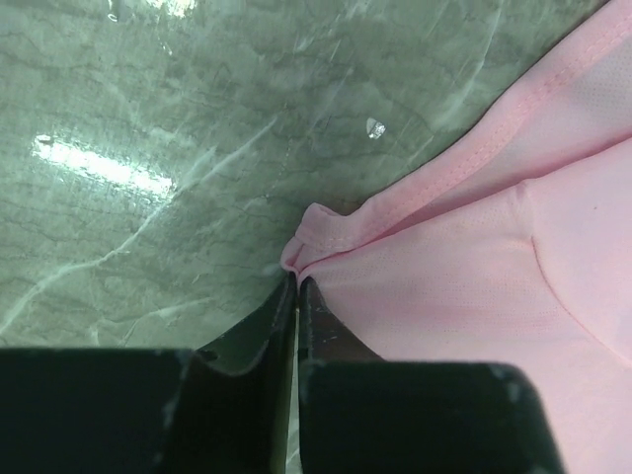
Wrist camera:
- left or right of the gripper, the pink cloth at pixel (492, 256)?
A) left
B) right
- B) right
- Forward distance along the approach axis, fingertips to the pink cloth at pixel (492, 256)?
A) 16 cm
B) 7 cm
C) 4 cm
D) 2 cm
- D) 2 cm
